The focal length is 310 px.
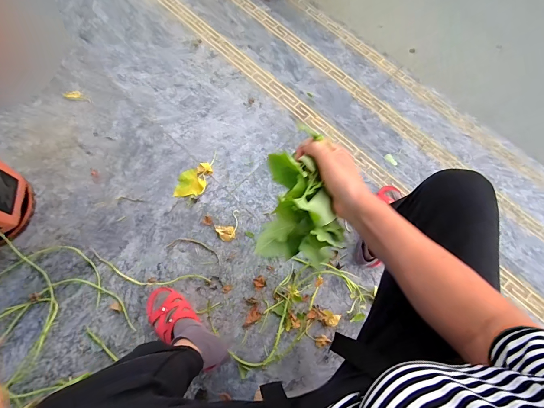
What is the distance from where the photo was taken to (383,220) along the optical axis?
0.345 meters

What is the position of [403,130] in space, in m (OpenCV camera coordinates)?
(0.467, -0.259, 1.062)

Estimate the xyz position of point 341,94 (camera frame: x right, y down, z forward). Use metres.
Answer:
(0.261, -0.406, 1.137)

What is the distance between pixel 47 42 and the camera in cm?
154.6

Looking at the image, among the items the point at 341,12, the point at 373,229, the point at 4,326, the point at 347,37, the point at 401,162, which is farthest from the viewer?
the point at 341,12

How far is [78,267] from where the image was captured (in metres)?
0.843

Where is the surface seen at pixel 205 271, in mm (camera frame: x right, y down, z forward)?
(-168, 174, 805)

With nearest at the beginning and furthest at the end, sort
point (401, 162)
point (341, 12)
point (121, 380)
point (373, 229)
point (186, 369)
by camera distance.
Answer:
point (373, 229)
point (121, 380)
point (186, 369)
point (401, 162)
point (341, 12)

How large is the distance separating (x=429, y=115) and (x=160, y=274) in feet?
3.848

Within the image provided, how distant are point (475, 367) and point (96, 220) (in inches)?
35.85

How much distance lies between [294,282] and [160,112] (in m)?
0.663

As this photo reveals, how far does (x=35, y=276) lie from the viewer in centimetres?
84.3

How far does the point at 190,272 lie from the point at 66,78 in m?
0.801

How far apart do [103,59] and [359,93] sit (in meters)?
0.884

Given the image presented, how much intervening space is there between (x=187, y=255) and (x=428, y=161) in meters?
0.823

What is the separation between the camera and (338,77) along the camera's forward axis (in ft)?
3.849

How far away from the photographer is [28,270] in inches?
33.41

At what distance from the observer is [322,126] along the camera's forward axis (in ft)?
3.086

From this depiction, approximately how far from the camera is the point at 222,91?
1010 mm

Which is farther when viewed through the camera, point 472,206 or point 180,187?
point 180,187

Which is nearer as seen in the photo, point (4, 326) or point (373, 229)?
point (373, 229)

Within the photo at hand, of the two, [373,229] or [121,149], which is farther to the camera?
[121,149]

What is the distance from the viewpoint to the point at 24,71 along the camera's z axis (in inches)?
59.83
